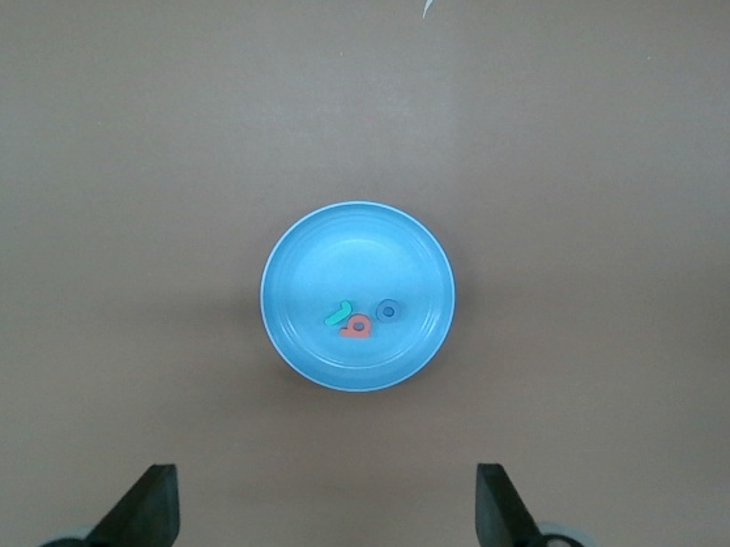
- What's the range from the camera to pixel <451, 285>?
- I'd estimate 518 millimetres.
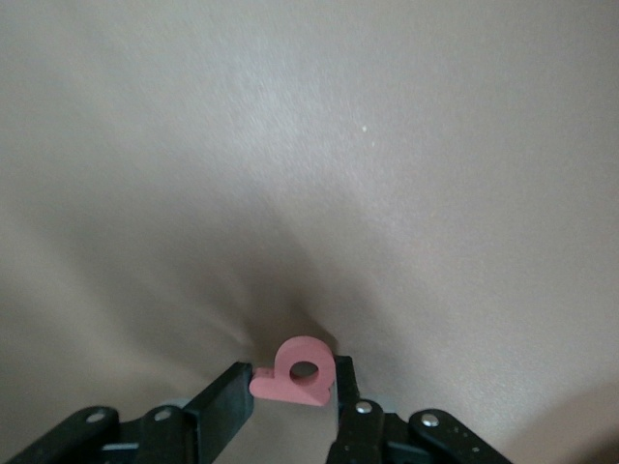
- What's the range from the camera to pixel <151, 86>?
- I'd estimate 145 millimetres.
